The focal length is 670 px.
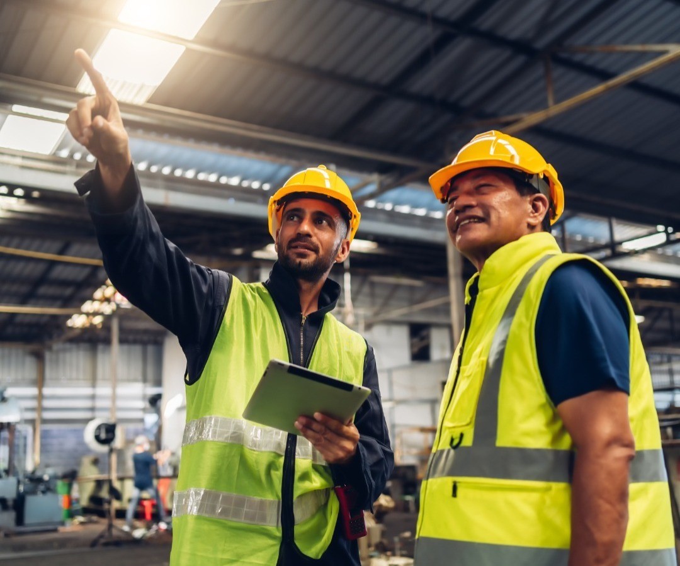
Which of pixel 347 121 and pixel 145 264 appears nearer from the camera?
pixel 145 264

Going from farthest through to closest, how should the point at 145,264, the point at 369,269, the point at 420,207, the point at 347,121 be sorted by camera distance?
the point at 369,269, the point at 420,207, the point at 347,121, the point at 145,264

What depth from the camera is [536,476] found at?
158 centimetres

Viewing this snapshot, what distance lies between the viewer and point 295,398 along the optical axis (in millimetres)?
1929

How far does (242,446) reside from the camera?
7.30 feet

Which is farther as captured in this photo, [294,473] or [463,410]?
[294,473]

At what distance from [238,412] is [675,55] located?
680 centimetres

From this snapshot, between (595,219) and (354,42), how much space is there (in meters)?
9.16

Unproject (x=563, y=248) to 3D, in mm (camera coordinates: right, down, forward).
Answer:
(4559, -705, 13555)

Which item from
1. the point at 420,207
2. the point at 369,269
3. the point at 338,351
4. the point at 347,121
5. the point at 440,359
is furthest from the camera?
the point at 440,359

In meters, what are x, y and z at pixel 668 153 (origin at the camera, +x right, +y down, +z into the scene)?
(5.49, -2.17, 11.12)

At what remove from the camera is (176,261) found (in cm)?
221

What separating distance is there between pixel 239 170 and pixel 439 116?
11.3 feet

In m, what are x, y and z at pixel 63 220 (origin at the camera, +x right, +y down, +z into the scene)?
(-4.83, -1.10, 11.64)

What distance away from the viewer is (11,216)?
11.3 metres

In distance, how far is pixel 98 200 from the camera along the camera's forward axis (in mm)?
1934

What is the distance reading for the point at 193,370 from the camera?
7.64 ft

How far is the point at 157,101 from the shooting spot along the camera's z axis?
8.15 m

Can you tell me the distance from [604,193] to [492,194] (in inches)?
437

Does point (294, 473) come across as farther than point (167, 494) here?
No

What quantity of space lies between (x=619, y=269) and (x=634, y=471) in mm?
15604

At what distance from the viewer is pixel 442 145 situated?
399 inches

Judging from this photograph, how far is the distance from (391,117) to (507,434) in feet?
27.2
